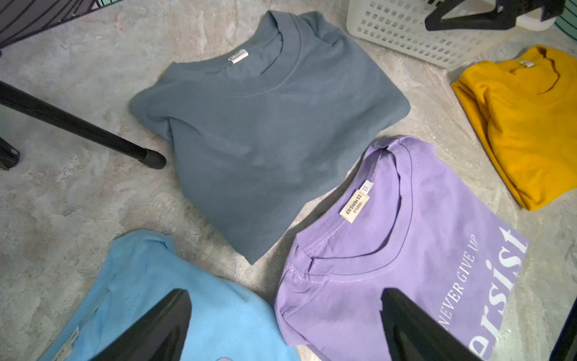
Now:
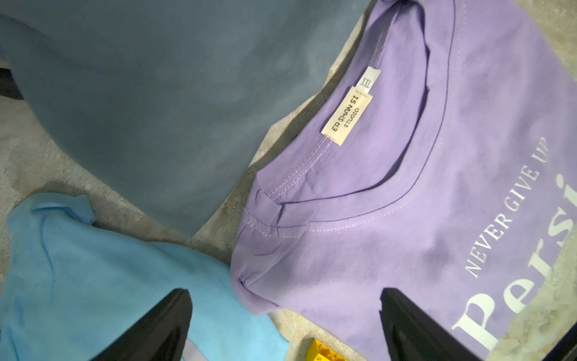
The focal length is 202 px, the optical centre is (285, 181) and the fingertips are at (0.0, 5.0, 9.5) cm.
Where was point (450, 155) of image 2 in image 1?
[419, 238]
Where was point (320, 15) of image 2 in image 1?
[344, 147]
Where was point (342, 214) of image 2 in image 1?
[352, 271]
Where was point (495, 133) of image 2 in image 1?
[444, 228]
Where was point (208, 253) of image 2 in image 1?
[254, 291]
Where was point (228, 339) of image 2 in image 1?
out of view
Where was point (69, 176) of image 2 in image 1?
[162, 220]
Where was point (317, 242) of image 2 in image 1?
[335, 289]
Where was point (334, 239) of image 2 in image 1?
[346, 289]
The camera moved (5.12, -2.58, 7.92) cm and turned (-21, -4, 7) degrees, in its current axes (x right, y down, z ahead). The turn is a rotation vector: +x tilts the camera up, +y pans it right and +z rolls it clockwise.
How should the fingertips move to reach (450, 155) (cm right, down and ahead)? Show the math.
Same point in image 1: (419, 238)
Lens distortion: small, but non-square pixels can throw off triangulation
Estimated depth ≈ 15.4 cm
Right of the camera = (x - centre x) * depth / focal length = (450 - 285) * 15.4 / 202 = 12.6 cm
Down from the camera = (y - centre y) * depth / focal length = (155 - 181) * 15.4 / 202 = -2.0 cm
Offset = (right, down, depth) - fingertips = (12.6, -2.0, 15.4) - (0.0, 5.0, 9.5) = (12.6, -7.0, 5.9) cm
If I closed now, would that point be between the fingertips? no
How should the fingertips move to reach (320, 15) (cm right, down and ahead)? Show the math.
Same point in image 1: (344, 147)
Lens distortion: small, but non-square pixels can throw off triangulation
Estimated depth ≈ 13.4 cm
Right of the camera ≈ 2.3 cm
Down from the camera ≈ -10.3 cm
Offset = (right, down, depth) - fingertips = (2.3, -10.3, 13.4) - (0.0, 5.0, 9.5) = (2.3, -15.3, 3.9) cm
If I closed now, would that point be between the fingertips? no
